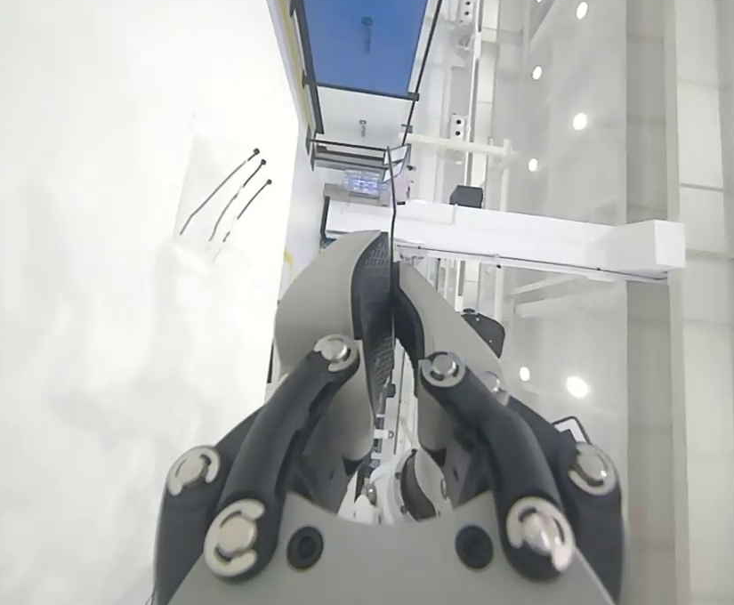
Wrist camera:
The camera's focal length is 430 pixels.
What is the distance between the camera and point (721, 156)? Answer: Roughly 2816 millimeters.
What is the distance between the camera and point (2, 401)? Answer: Roughly 190 millimeters.
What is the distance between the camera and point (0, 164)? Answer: Roughly 166 millimeters.
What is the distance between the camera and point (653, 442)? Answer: Roughly 3067 millimeters.
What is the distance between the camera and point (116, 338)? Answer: Roughly 277 millimeters.
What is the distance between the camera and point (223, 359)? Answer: Roughly 502 millimeters.
